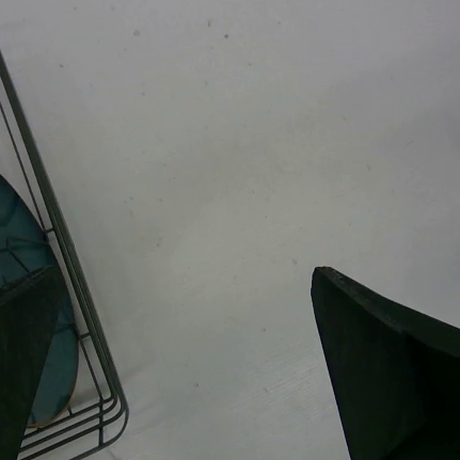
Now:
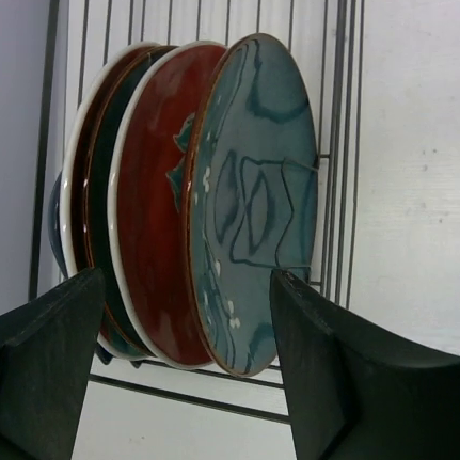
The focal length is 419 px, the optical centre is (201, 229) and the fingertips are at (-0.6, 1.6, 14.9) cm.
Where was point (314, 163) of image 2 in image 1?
[43, 238]
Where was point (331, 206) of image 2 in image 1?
[73, 271]
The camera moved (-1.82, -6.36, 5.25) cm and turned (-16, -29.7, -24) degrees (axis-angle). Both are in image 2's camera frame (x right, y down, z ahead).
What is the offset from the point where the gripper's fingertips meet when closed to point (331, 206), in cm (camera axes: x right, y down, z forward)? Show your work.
Match in image 1: (73, 271)
Lens distortion: small
With the camera's turn undone = (73, 271) rotated by (16, 29.7, 24) degrees = (309, 144)
Shift in y = 144 - 206 = -62 px
Pixels from centre = 144 - 229 = -85 px
Depth = (focal length * move down - pixels from centre * move ahead) / shift = (419 * (-6.36) - (-85) * 5.25) / (-62) = (-2664.84 - (-446.25)) / (-62) = -2218.59 / (-62) = 35.8 cm
Right of the camera = (x - centre x) * depth / focal length = (331 - 201) * 35.8 / 419 = 11.1 cm
Down from the camera = (y - centre y) * depth / focal length = (206 - 229) * 35.8 / 419 = -2.0 cm
From the fingertips = (right, down, depth) - fingertips = (11.1, -2.0, 35.8) - (-0.6, 1.6, 14.9) = (11.7, -3.6, 20.9) cm
Between the fingers? no
